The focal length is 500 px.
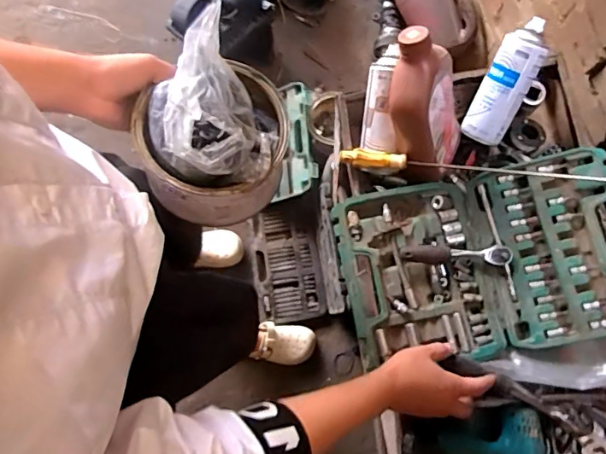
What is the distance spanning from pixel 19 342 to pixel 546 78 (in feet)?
2.599

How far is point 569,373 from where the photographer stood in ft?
2.132

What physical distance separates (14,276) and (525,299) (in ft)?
2.011

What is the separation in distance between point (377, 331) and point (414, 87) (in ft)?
1.076

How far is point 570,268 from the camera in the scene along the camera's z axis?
0.668 m

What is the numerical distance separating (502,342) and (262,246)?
0.901 meters

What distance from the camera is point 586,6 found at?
2.686 feet

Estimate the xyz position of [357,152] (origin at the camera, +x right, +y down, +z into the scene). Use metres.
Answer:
(0.079, -0.108, 0.716)

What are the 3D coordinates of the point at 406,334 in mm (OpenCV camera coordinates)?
(139, 144, 668)

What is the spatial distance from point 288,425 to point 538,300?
1.318 feet

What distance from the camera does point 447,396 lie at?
566 mm

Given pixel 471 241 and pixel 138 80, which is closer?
pixel 138 80

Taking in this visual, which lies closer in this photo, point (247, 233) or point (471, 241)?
point (471, 241)

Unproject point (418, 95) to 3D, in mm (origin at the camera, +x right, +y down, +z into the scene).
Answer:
(153, -175, 651)

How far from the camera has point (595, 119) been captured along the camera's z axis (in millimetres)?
879

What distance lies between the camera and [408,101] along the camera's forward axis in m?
0.658

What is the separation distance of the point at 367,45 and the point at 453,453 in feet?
4.342

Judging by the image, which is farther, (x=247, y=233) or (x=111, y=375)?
(x=247, y=233)

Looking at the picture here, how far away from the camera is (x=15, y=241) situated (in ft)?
0.910

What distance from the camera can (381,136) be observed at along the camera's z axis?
727 mm

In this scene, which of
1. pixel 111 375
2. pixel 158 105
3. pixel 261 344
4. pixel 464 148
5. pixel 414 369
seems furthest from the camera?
pixel 261 344

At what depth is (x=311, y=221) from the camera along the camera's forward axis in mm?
1404

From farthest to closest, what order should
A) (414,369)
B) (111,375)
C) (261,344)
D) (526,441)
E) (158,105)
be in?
(261,344), (526,441), (414,369), (158,105), (111,375)
